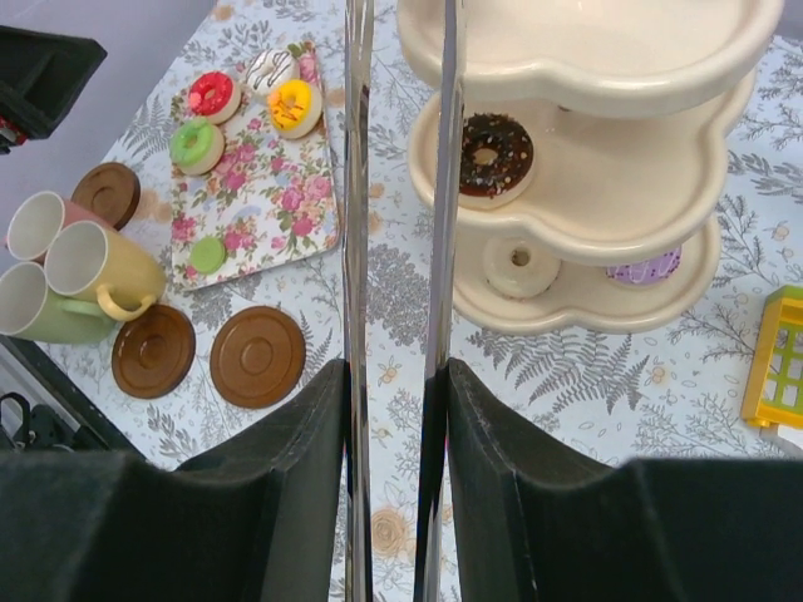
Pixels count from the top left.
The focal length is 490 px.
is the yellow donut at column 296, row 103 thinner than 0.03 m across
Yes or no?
no
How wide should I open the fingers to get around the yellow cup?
0.074 m
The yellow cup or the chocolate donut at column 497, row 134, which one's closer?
the chocolate donut
